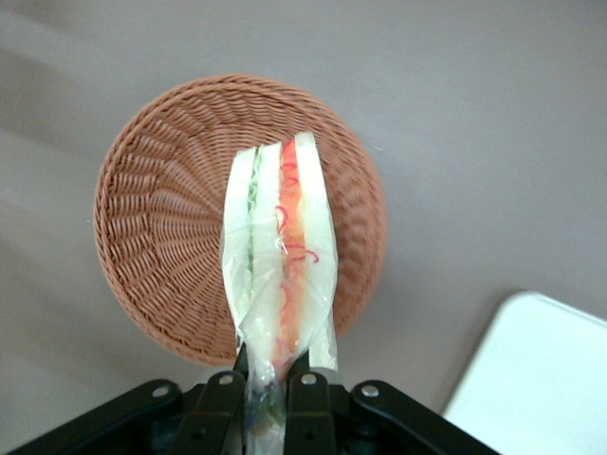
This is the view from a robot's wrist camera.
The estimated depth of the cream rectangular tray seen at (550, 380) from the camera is 0.404 metres.
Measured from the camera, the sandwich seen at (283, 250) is 0.154 metres away.
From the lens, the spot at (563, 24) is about 0.355 metres away.
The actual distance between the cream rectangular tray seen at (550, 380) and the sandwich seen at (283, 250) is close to 0.406 metres.
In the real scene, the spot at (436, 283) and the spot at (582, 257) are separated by 0.152 metres, point to point.
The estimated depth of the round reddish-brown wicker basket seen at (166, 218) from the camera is 0.407 metres.
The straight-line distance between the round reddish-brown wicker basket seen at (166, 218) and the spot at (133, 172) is 0.059 metres.
